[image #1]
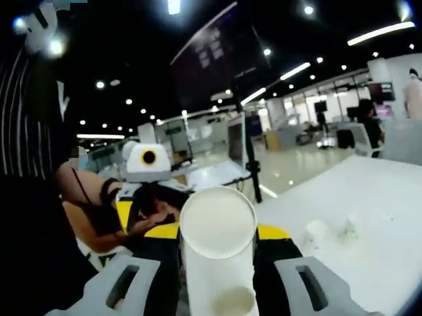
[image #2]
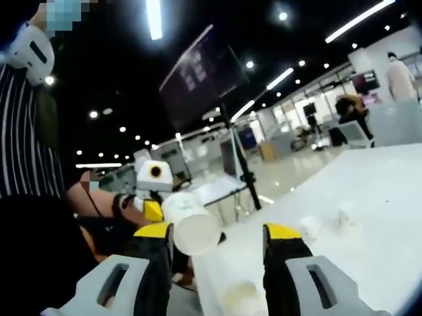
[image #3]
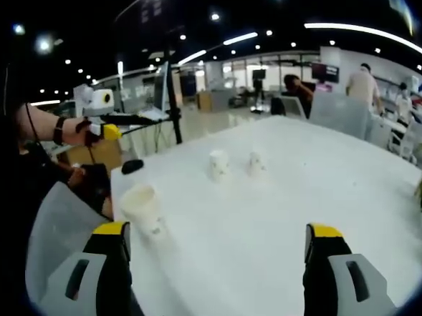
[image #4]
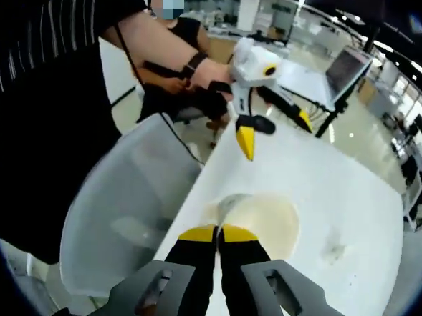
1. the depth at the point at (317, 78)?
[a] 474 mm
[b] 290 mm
[a] 474 mm
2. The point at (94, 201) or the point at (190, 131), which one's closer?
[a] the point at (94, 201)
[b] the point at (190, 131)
[a] the point at (94, 201)
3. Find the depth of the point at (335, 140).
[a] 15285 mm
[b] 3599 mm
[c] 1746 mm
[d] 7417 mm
[c] 1746 mm
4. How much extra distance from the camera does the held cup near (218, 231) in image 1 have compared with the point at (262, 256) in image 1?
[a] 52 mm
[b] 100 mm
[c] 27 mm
[c] 27 mm
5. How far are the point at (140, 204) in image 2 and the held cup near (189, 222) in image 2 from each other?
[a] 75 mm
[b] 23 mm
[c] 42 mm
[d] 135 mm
[d] 135 mm
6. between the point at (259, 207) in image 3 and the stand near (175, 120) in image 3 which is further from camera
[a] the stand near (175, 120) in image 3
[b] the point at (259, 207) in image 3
[a] the stand near (175, 120) in image 3
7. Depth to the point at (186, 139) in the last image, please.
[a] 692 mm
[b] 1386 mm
[b] 1386 mm
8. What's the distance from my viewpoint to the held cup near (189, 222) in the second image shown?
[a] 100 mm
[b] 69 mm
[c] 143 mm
[c] 143 mm
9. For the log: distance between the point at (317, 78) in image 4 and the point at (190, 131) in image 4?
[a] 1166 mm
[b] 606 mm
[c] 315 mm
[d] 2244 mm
[a] 1166 mm
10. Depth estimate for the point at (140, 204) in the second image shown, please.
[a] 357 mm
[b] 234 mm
[b] 234 mm
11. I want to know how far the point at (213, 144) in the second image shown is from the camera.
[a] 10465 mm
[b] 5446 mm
[b] 5446 mm
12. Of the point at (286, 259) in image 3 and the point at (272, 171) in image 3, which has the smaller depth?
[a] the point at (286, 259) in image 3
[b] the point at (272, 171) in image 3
[a] the point at (286, 259) in image 3
